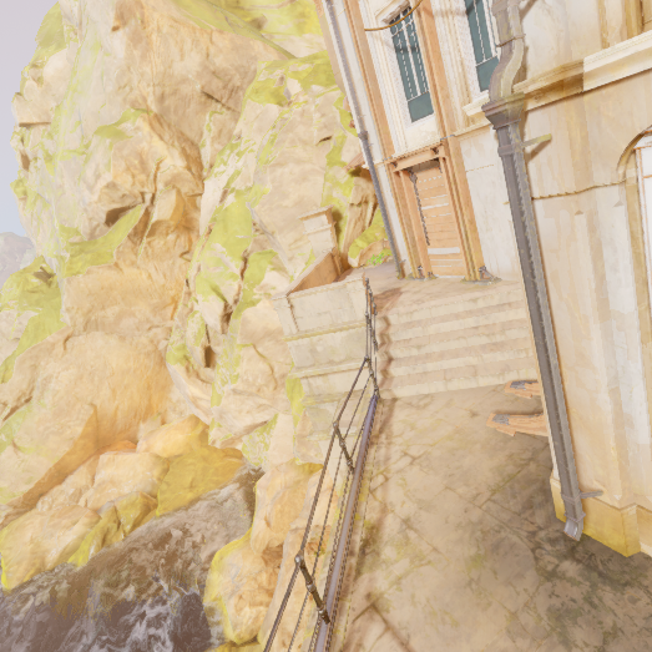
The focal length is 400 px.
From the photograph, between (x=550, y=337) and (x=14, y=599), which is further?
(x=14, y=599)

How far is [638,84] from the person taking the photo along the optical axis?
2.70 meters

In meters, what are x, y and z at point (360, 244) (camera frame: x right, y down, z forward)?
(1.38, -3.28, 15.80)

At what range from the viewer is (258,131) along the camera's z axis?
1838cm

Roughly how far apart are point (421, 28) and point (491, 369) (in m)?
7.47

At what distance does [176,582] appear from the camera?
17.3m

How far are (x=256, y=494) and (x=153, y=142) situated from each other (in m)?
17.6

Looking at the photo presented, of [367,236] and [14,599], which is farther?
[14,599]

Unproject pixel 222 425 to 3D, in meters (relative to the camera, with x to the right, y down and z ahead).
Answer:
(-5.74, 5.43, 22.28)

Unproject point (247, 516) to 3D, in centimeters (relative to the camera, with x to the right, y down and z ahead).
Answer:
(-379, 904, 1961)

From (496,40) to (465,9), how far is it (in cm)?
662

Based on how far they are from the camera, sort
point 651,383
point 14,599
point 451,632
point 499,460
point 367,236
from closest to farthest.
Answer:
1. point 651,383
2. point 451,632
3. point 499,460
4. point 367,236
5. point 14,599

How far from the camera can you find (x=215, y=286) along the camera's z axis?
62.3ft

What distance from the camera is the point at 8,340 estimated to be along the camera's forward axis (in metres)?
21.4

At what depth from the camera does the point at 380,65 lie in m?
10.2

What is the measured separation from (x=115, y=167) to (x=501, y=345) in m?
19.1

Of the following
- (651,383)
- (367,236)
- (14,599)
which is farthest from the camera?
(14,599)

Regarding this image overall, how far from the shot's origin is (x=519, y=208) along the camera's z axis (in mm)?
3329

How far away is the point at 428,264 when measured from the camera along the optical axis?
11.7 metres

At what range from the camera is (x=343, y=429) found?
953cm

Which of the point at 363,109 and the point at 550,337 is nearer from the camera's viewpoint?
the point at 550,337

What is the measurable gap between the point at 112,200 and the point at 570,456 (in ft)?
71.6

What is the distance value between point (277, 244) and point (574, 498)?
15042mm
